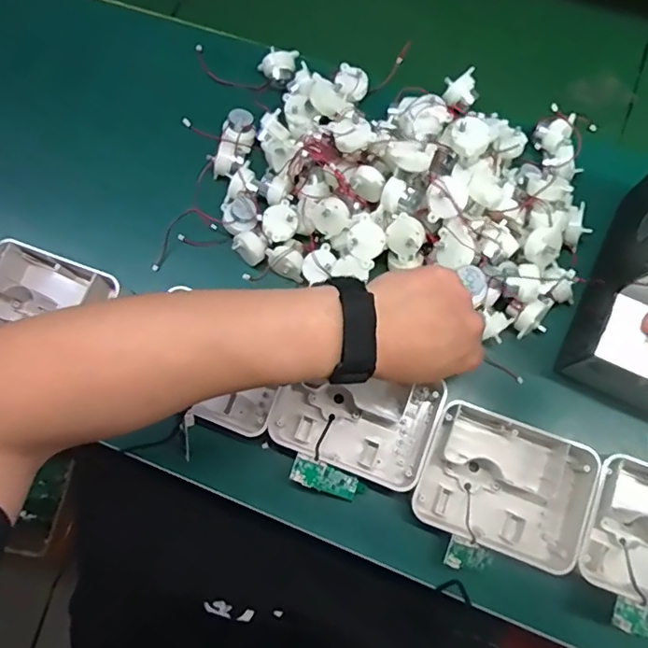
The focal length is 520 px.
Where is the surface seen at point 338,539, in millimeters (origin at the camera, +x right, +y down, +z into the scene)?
(13, 190, 460)

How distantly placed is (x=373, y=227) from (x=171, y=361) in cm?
22.5

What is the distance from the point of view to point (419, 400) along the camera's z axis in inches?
17.91

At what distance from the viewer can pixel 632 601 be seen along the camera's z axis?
1.242ft

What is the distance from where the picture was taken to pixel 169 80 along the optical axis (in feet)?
2.768

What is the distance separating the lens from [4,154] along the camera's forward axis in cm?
72.3

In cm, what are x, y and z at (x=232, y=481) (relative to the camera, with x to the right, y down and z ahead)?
(-8.1, 14.0, 46.2)

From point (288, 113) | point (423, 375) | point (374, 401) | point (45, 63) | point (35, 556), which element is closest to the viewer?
point (423, 375)

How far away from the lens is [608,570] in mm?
408

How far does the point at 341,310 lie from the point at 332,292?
1.3 cm

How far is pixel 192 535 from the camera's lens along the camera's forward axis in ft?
1.896

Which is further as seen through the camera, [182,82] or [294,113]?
[182,82]

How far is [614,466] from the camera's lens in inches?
15.71

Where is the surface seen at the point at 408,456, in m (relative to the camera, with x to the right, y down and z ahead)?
(0.073, 0.113, 0.447)

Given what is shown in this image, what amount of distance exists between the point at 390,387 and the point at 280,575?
9.08 inches

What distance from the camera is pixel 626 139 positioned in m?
0.521

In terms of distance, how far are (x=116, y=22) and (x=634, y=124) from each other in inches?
27.19

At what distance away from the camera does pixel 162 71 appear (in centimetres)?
82.7

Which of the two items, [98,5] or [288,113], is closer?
[288,113]

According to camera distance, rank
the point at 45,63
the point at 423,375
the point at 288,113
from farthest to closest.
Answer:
the point at 45,63 → the point at 288,113 → the point at 423,375

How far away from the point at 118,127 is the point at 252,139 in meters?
0.424

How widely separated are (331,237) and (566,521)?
12.16 inches
